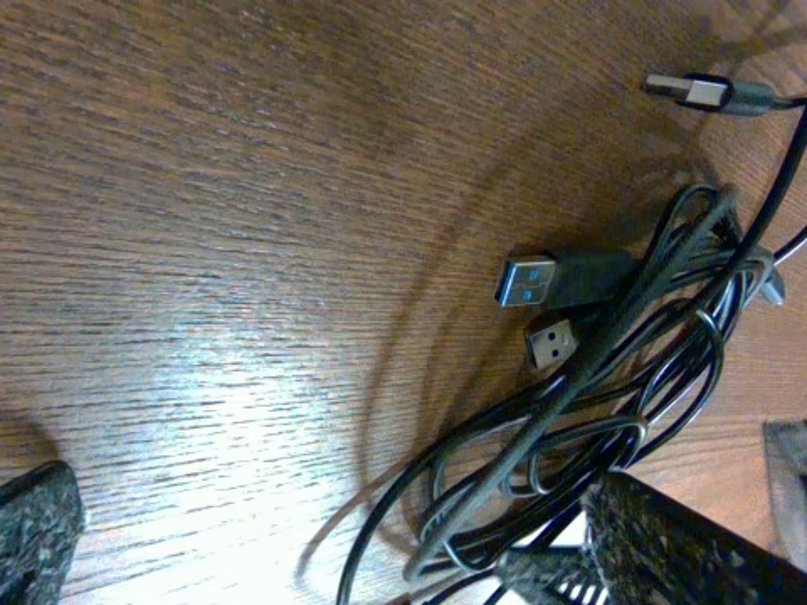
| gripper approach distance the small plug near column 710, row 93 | 8.1 cm |
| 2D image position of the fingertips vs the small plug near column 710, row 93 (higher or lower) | Lower |
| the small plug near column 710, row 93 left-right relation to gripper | Right |
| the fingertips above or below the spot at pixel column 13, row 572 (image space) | Above |
